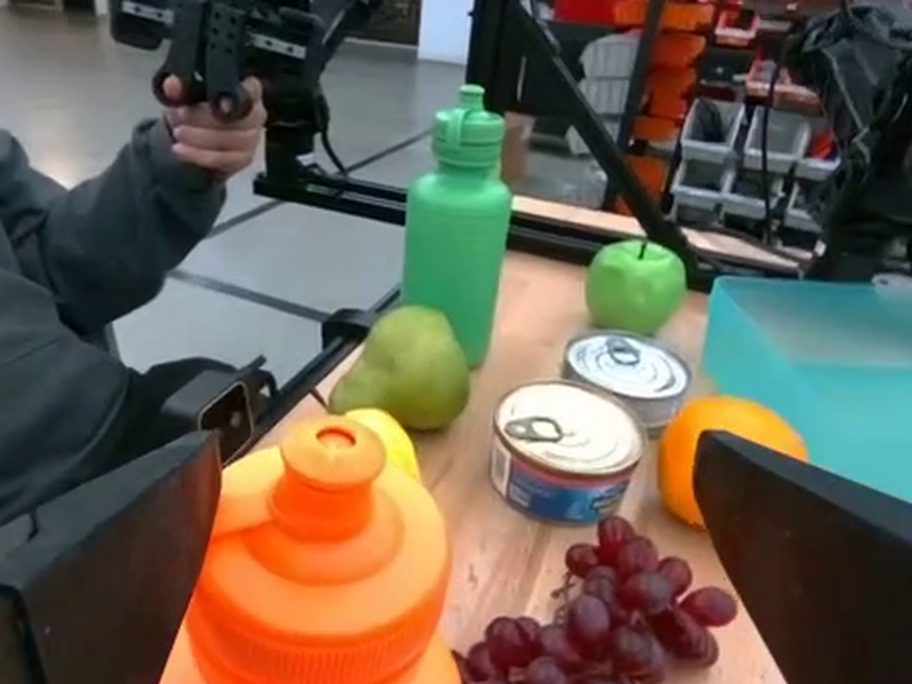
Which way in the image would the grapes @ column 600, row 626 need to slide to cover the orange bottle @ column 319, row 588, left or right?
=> left
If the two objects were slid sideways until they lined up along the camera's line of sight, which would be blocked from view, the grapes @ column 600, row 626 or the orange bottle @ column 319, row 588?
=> the grapes
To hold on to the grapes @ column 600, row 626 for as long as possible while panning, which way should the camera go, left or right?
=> right
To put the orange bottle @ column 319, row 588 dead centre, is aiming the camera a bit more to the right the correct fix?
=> no
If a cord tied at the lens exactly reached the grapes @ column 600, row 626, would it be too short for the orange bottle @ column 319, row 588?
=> no
